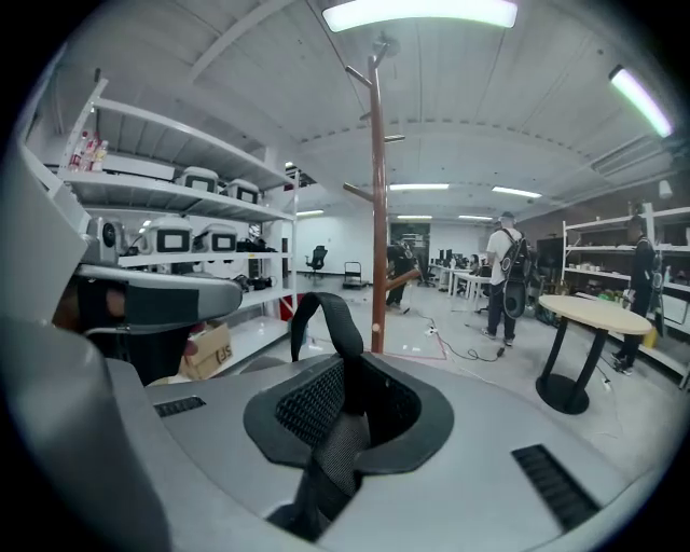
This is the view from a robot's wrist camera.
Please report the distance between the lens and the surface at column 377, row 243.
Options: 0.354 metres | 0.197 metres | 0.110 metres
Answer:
0.354 metres
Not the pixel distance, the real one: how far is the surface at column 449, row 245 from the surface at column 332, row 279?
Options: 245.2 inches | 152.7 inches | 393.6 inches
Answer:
152.7 inches
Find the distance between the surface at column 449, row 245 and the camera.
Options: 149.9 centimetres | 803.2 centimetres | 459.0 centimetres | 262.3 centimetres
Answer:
459.0 centimetres
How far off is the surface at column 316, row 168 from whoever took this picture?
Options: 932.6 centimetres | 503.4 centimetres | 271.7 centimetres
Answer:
271.7 centimetres
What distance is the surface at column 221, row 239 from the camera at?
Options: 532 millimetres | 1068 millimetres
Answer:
1068 millimetres
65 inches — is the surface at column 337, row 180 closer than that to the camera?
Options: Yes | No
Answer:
No
